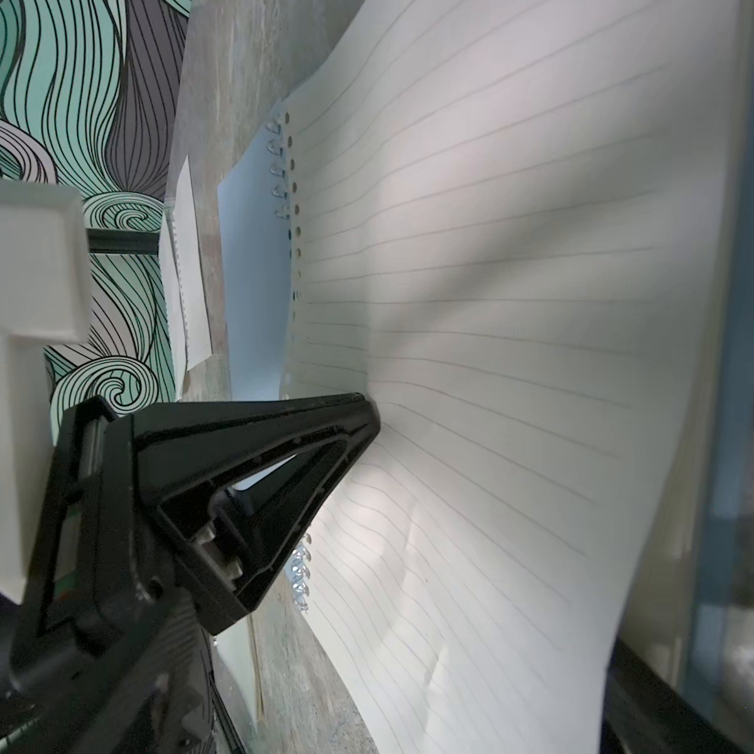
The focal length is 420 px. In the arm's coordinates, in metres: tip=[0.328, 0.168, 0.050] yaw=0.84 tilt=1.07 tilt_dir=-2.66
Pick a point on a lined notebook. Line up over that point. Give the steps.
Lined notebook: pixel (511, 139)
Going straight down, the gripper lands at: (501, 555)
Offset right in the image ≈ 0.002 m
Offset up in the image ≈ 0.100 m
Image right, in the arm's axes = (cos(yaw), sin(yaw)) = (cos(0.84), sin(0.84)) = (0.667, 0.745)
Image up, in the arm's axes = (-sin(yaw), cos(yaw)) = (-0.745, 0.667)
Move = offset right × image right + offset up × image up = 0.002 × (0.667, 0.745) + 0.100 × (-0.745, 0.667) = (-0.073, 0.068) m
Target = tip + move = (0.328, 0.168) + (-0.073, 0.068) = (0.255, 0.236) m
Length of the move = √((-0.073)² + 0.068²) = 0.100 m
Lined up before the move (within 0.02 m)? 0.100 ≥ 0.02, so no
